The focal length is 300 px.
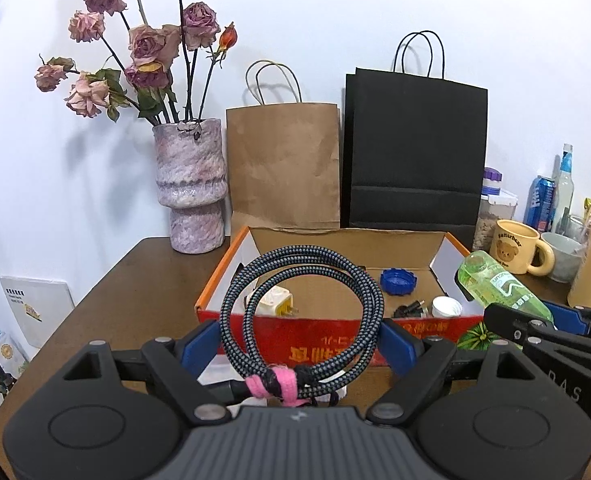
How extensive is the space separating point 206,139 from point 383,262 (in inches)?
13.96

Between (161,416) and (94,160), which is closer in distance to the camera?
(161,416)

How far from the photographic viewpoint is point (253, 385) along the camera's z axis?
4.23 inches

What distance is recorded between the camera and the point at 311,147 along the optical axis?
1.684 feet

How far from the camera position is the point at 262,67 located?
497 millimetres

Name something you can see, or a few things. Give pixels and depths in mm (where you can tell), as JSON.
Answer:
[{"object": "blue cap", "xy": [398, 280], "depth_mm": 408}, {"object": "bottle", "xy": [500, 286], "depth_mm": 164}, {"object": "open red cardboard box", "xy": [325, 339], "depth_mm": 265}, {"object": "coiled black-and-grey braided cable", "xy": [366, 298]}, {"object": "brown paper bag", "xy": [283, 168], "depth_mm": 526}, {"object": "black bag", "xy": [415, 152], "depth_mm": 467}]

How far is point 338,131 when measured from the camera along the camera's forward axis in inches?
20.24

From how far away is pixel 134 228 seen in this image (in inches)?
25.35

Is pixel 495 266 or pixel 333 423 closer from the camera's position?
pixel 333 423

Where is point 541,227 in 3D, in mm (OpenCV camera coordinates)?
(607, -38, 566)

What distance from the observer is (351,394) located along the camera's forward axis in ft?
0.830

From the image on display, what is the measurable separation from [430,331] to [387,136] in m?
0.328

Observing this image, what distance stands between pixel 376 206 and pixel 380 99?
0.597ft

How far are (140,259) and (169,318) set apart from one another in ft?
0.694

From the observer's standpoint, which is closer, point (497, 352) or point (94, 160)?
point (497, 352)

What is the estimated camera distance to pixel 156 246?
1.892 feet

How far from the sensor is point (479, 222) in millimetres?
520

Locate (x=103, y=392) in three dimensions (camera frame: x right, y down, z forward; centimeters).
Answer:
(-4.7, 3.6, 5.6)
